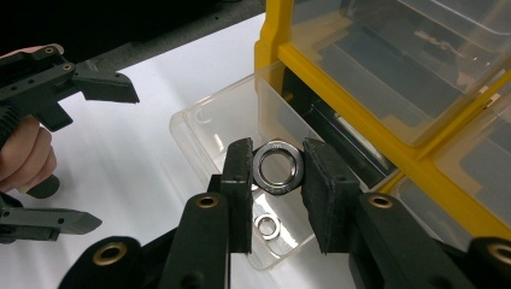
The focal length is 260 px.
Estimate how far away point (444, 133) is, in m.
0.122
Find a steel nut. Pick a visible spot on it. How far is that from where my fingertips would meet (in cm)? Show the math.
Where the fingertips would meet: pixel (275, 164), depth ≈ 11.2 cm
Steel nut: pixel (279, 187), depth ≈ 8.7 cm
Ahead = object depth − fingertip depth = 8.7 − 11.2 = -2.5 cm
Right of the fingertips ≈ -0.1 cm
Down from the fingertips ≈ 0.6 cm
Distance = √(ahead² + right² + down²) = √((-2.5)² + (-0.1)² + 0.6²) = 2.6 cm
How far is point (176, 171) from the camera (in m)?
0.271
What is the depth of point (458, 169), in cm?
12.8
